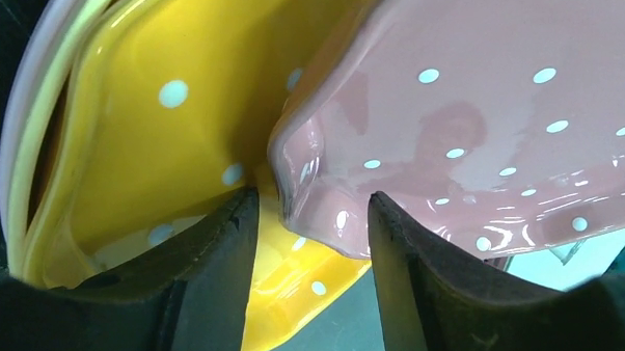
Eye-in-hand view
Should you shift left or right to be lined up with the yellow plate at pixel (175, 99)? Left
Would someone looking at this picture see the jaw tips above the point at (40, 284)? Yes
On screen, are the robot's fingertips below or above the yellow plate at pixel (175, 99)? Below
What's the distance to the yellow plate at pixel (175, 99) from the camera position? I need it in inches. 4.2 inches
